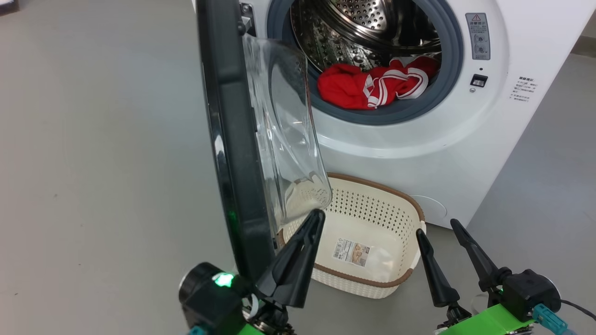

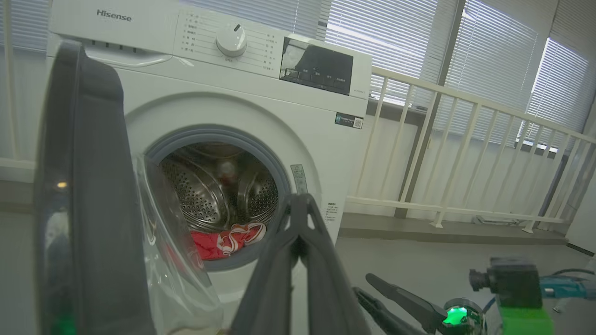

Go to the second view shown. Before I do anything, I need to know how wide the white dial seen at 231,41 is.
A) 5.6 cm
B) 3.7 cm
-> A)
